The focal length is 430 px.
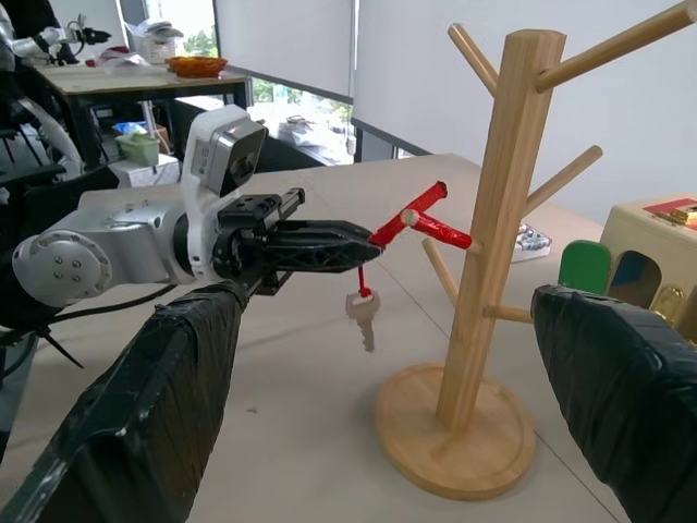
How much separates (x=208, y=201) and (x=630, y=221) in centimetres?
37.9

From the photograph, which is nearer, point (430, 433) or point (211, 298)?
point (211, 298)

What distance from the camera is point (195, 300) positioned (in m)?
0.09

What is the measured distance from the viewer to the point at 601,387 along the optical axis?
0.07m

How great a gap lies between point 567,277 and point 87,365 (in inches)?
18.07

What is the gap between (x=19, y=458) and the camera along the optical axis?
0.30 m

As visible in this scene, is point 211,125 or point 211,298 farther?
point 211,125

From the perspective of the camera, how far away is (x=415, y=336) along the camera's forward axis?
43.2 centimetres

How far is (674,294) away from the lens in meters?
0.37

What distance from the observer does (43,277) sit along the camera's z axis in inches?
11.21

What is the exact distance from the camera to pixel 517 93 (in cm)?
21.3

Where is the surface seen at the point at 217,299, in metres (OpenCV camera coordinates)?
(-0.026, 0.008, 0.091)

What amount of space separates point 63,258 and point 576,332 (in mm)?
299

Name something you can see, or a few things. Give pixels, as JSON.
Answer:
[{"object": "small key", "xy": [363, 319]}]

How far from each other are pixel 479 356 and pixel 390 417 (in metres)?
0.09

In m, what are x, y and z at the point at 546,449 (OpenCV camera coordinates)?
(0.153, 0.141, 0.321)

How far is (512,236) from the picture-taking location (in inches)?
9.60

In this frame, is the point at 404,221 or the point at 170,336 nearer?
the point at 170,336
